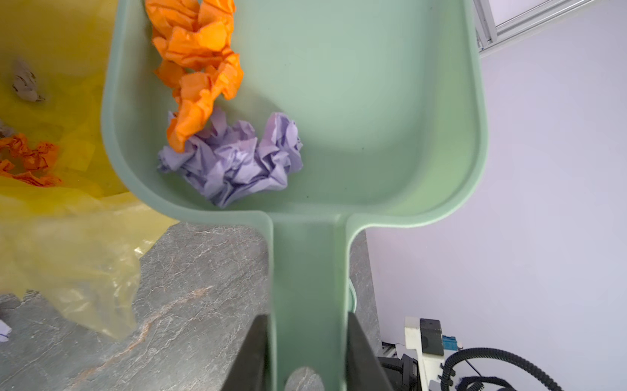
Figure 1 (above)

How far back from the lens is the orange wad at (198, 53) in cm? Around 11.1 centimeters.
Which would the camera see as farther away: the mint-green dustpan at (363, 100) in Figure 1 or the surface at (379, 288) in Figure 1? The surface at (379, 288) in Figure 1 sits farther back.
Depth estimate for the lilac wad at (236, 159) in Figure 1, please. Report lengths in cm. The camera is 10.6 centimeters from the lilac wad at (236, 159) in Figure 1.
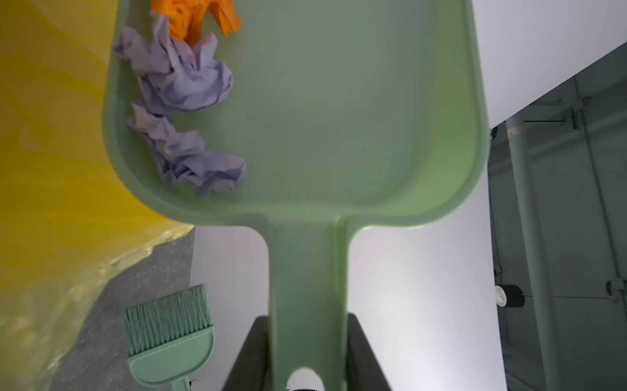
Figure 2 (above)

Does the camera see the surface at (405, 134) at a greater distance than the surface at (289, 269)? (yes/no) Yes
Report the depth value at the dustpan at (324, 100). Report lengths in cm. That's 12.3 centimeters.
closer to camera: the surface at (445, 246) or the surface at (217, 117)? the surface at (217, 117)
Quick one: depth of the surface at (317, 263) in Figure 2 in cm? Depth: 8.2 centimeters.
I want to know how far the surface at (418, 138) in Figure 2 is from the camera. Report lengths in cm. Somewhere near 12.8 centimeters.
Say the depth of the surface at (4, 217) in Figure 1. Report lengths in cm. 7.6 centimeters.
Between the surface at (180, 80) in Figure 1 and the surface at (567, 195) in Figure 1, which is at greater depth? The surface at (567, 195) in Figure 1 sits farther back.
